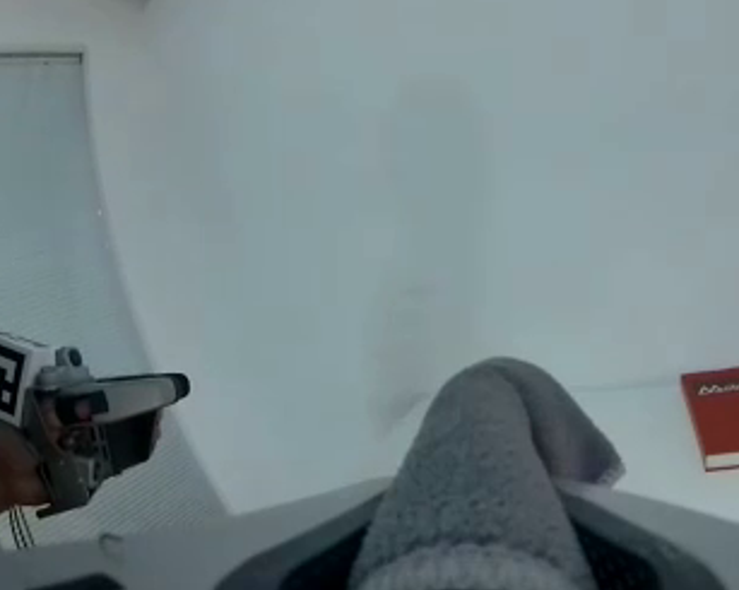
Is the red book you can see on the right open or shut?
The red book is shut.
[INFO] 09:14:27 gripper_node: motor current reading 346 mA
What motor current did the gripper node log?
346 mA
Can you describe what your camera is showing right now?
A grey fuzzy cloth sticks up in front of me at the bottom of the view, with a red book on a white surface to the right, a handheld device with a black-and-white marker to the left, and a pale wall and window blind behind.
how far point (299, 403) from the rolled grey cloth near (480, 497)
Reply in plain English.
The straight-line distance between point (299, 403) and the rolled grey cloth near (480, 497) is 117.6 centimetres.
